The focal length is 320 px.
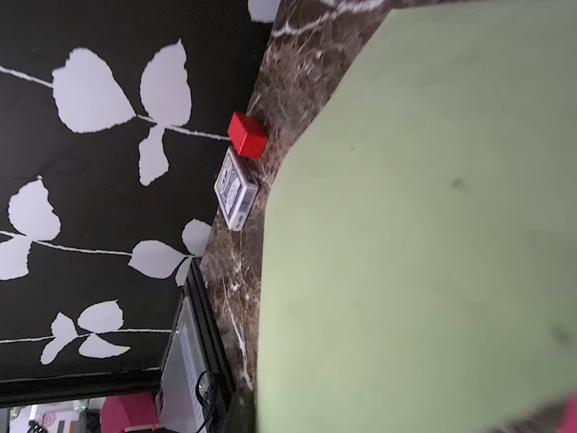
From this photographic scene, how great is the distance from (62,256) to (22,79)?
0.813 feet

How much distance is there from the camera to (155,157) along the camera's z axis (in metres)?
0.46

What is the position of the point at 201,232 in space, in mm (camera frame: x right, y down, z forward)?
(-157, 27, 559)

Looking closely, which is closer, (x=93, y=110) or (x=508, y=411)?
(x=508, y=411)

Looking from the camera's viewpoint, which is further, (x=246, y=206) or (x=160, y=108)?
(x=160, y=108)

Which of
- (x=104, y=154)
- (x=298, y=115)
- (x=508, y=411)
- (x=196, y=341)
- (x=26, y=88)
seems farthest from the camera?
(x=196, y=341)

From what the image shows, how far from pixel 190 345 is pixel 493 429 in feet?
1.47

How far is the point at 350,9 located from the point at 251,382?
35.6 centimetres

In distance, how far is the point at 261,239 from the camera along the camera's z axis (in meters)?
0.37

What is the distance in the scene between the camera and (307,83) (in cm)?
32.5

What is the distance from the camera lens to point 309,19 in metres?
0.33

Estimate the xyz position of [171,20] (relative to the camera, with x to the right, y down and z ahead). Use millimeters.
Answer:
(-150, -232, 391)

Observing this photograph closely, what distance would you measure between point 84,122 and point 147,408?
0.55 metres

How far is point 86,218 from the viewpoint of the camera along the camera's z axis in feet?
1.51

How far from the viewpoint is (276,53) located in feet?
1.26

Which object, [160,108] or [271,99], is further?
[160,108]

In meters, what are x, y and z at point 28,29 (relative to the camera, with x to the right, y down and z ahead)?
(-0.298, -0.199, 0.333)

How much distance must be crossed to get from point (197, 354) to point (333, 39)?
1.428 ft

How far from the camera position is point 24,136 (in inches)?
14.83

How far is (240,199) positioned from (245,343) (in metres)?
0.16

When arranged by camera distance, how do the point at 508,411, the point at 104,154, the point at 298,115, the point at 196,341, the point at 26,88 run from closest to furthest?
the point at 508,411 < the point at 298,115 < the point at 26,88 < the point at 104,154 < the point at 196,341

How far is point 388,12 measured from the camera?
24.7 cm

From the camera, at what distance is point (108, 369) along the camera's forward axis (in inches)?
24.33
